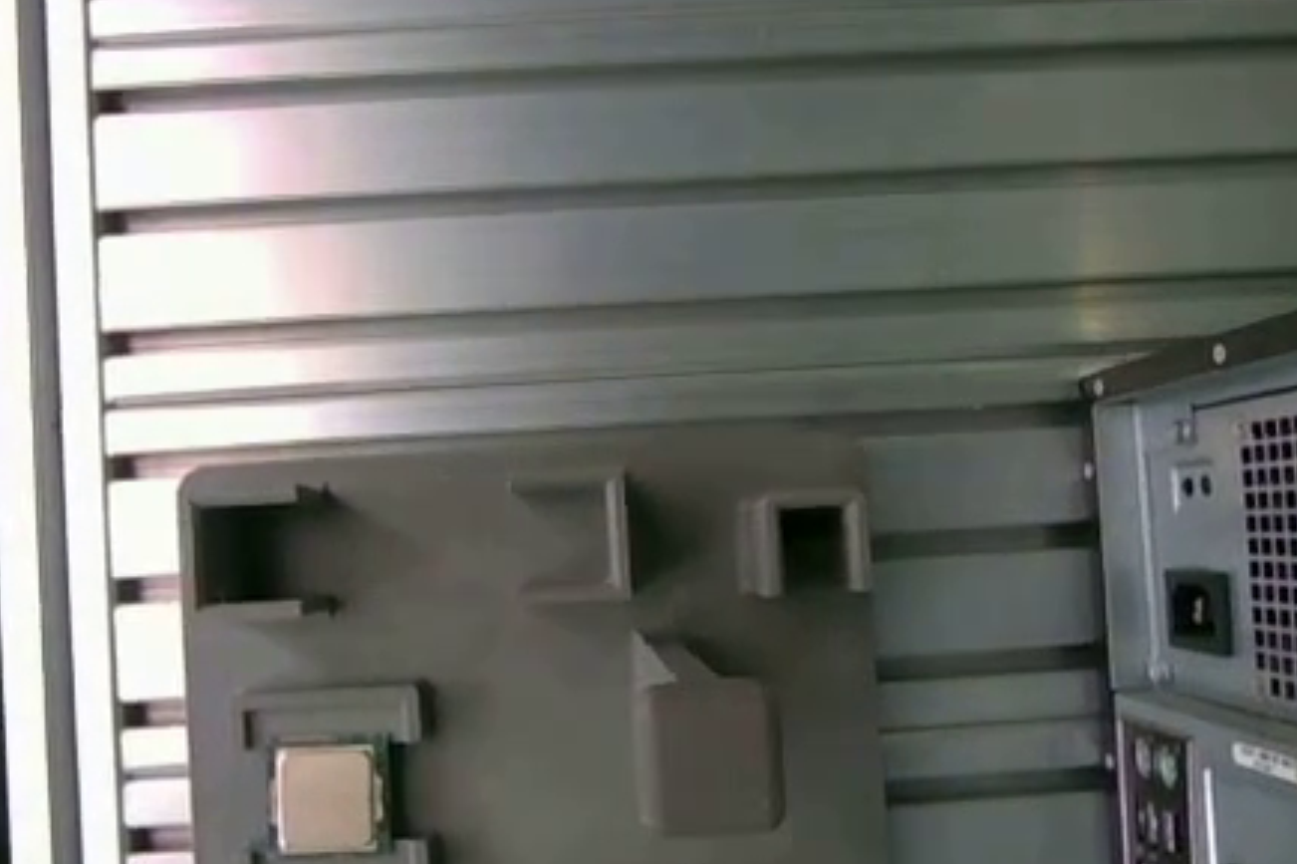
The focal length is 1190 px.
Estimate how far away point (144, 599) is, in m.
0.383
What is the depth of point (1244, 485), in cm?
32.0
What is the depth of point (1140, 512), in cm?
37.5
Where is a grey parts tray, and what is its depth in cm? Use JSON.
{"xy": [545, 683], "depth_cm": 37.5}
